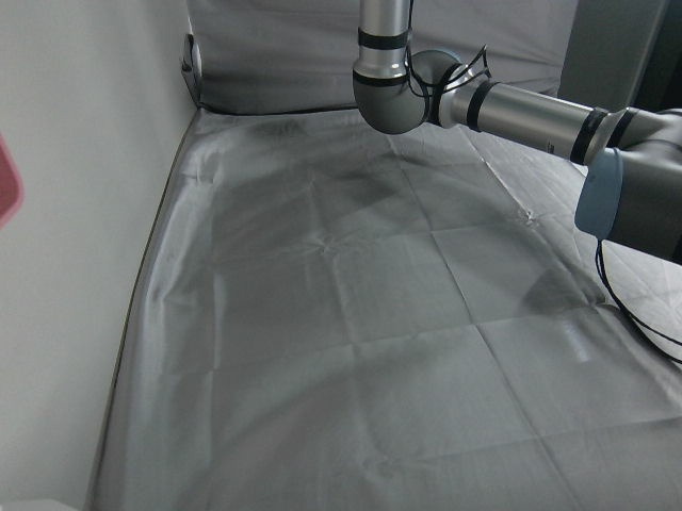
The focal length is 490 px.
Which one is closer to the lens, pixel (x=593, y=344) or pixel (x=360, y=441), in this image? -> pixel (x=360, y=441)
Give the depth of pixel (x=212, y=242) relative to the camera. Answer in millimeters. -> about 811 millimeters
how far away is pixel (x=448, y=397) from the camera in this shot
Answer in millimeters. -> about 601 millimeters
